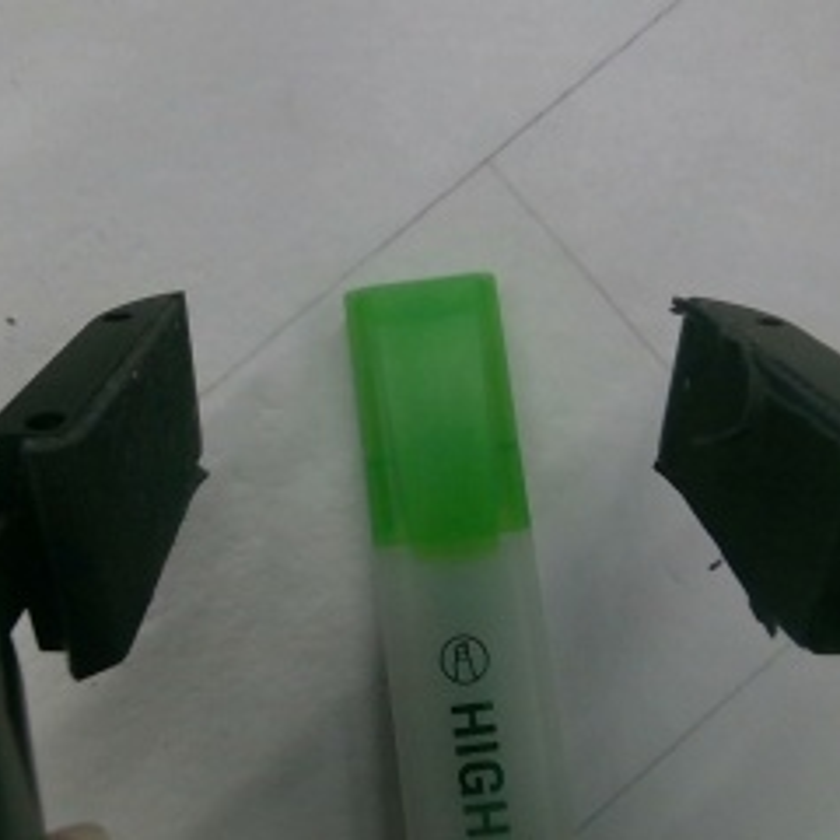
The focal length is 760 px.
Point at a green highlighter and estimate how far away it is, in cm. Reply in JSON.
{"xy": [446, 481], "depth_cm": 11.5}
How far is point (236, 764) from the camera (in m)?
0.126
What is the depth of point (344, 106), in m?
0.133
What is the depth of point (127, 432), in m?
0.086
